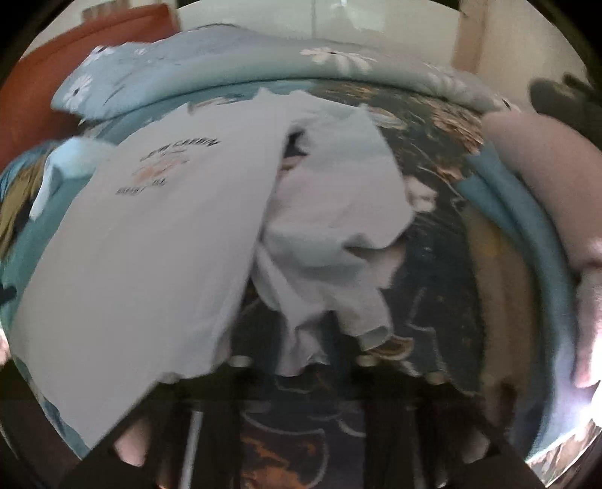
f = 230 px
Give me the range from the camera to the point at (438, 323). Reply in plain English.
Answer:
Maybe 11.7 cm.
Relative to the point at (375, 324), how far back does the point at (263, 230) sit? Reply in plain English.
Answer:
It's 3.2 cm deeper.
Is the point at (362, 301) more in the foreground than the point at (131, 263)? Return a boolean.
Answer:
True
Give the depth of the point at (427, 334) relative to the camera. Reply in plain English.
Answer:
I'd say 11.5 cm.
